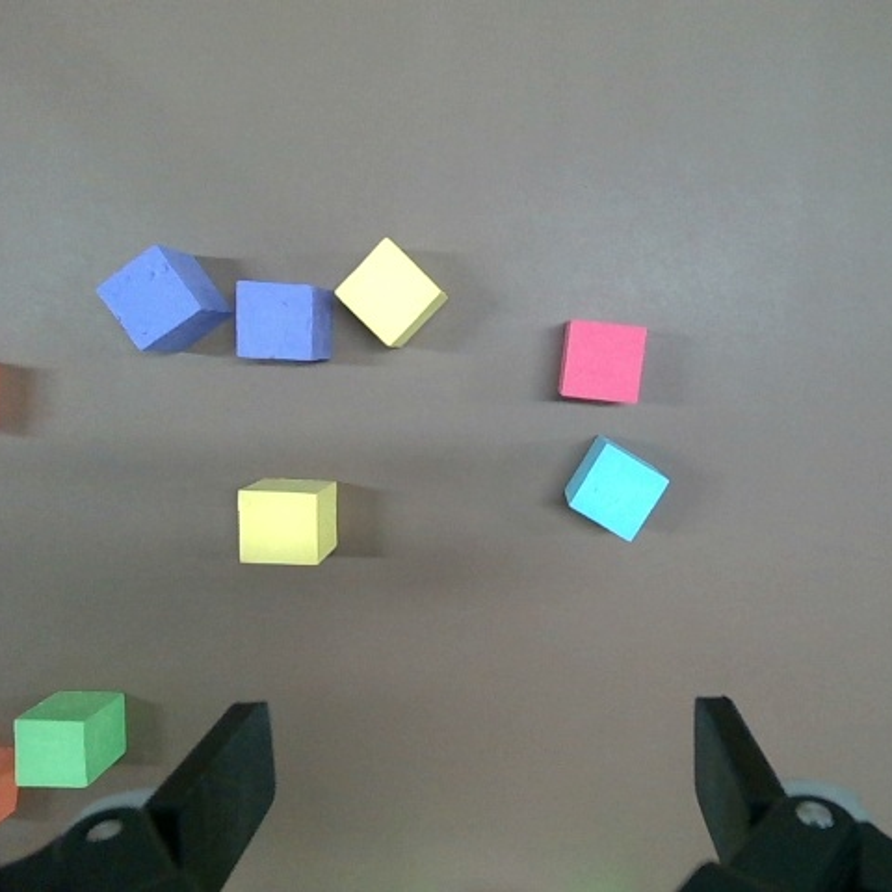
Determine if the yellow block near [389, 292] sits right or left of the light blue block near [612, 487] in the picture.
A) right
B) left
B
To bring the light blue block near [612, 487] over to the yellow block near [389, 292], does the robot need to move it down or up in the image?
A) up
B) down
A
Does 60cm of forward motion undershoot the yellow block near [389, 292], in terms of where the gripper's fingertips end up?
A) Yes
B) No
B
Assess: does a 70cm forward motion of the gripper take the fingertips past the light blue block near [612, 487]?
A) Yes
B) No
A
